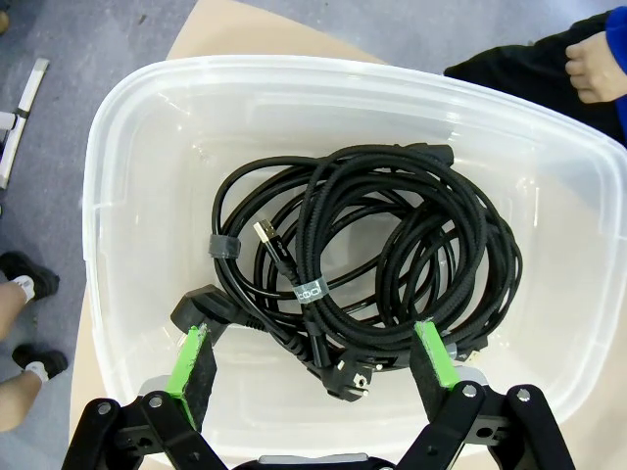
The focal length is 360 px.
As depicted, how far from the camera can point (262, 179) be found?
0.239 m

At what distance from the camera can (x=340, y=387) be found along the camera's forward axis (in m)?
0.216

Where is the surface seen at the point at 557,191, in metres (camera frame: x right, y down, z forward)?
(0.200, -0.041, 0.240)

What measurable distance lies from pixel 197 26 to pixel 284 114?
11.8cm

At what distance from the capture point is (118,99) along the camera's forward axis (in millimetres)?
131

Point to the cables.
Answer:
(372, 263)

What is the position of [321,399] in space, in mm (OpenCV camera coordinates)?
(8, 143, 298)

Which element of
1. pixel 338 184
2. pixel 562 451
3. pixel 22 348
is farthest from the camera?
pixel 22 348

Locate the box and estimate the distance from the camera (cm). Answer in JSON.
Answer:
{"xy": [128, 176], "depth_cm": 16.4}

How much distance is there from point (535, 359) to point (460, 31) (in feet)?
4.208

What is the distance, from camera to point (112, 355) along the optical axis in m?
0.150

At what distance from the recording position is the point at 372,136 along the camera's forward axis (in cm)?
22.6

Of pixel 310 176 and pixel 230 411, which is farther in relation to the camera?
pixel 230 411

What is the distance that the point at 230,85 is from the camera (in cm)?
14.8

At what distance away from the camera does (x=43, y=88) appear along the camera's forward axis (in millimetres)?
959

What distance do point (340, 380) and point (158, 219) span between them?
0.159 m

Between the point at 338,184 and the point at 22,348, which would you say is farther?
the point at 22,348

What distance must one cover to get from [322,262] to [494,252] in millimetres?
127

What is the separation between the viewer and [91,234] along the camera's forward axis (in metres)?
0.138
